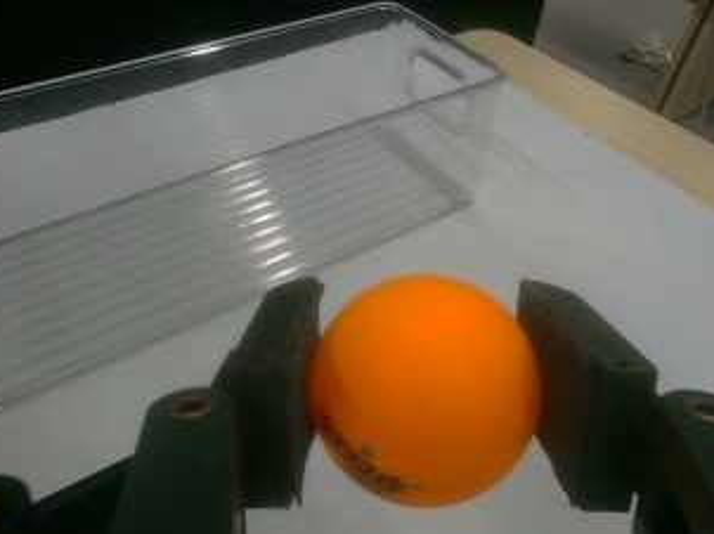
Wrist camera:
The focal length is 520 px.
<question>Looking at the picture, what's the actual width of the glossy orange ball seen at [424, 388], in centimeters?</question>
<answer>I'd put it at 3.7 centimeters.</answer>
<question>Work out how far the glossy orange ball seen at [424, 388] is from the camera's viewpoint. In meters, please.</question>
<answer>Its depth is about 0.075 meters.</answer>
